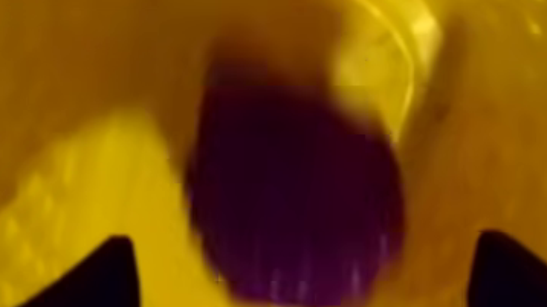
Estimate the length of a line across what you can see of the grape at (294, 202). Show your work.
Physical size: about 7.8 cm
Edge pixels: (283, 305), (306, 94)
Apparent size = sqrt((306 - 283)^2 + (305 - 94)^2) = 212 px
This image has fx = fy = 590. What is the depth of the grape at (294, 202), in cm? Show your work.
Depth = focal length * physical size / apparent size = 590 * 7.8 / 212 = 21.7 cm
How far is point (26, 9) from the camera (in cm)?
15.6
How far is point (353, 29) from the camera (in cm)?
22.3
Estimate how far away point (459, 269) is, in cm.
21.1
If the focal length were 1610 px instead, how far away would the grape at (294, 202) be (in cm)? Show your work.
Depth = focal length * physical size / apparent size = 1610 * 7.8 / 212 = 59.2 cm
